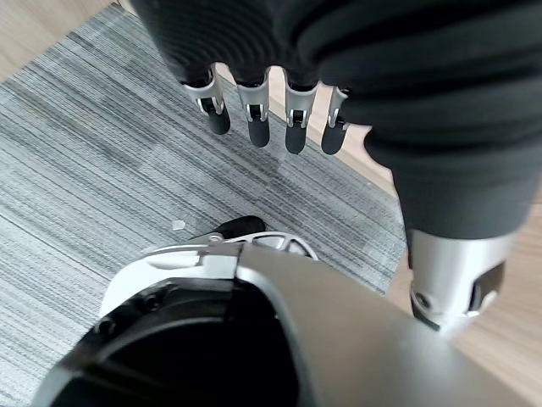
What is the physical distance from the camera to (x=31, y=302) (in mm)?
556

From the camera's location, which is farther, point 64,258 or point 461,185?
point 64,258

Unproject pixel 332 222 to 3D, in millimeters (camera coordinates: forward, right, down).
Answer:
(634, 134, 13)

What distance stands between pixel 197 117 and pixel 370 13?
613 mm

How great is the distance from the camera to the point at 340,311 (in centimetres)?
7.1

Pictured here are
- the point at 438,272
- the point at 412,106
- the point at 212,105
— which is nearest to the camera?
the point at 412,106

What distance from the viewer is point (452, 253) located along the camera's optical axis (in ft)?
0.21

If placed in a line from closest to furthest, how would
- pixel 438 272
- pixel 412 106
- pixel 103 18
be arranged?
pixel 412 106
pixel 438 272
pixel 103 18

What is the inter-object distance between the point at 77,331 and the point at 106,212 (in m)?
0.26

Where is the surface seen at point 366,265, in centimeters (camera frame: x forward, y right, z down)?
(64.4, 21.8, 11.8)

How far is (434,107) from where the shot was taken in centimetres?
4.6

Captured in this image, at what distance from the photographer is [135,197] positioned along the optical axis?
0.58 m

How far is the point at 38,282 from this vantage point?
1.830 ft

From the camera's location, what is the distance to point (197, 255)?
0.09 meters

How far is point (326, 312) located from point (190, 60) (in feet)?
0.28

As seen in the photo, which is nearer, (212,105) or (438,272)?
(438,272)

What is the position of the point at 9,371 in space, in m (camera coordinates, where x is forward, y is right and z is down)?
(0.552, -0.568, 0.330)

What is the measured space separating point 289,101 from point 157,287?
0.12 m

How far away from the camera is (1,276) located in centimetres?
54.9

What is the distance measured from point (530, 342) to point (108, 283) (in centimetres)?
71.5

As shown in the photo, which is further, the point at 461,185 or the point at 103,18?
the point at 103,18

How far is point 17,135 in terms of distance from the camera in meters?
0.55

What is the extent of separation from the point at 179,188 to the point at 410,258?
578mm
